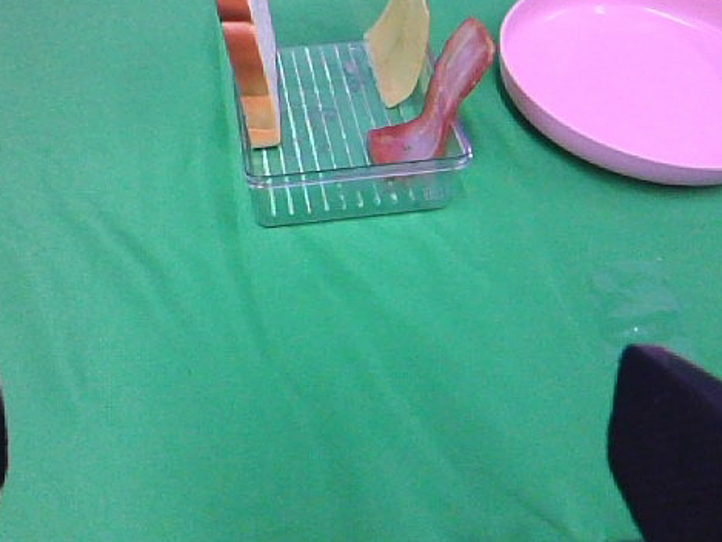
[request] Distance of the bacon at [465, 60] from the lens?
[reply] 44.9 centimetres.
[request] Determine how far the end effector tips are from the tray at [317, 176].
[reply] 32.1 centimetres.
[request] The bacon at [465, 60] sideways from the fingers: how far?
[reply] Right 9.9 centimetres.
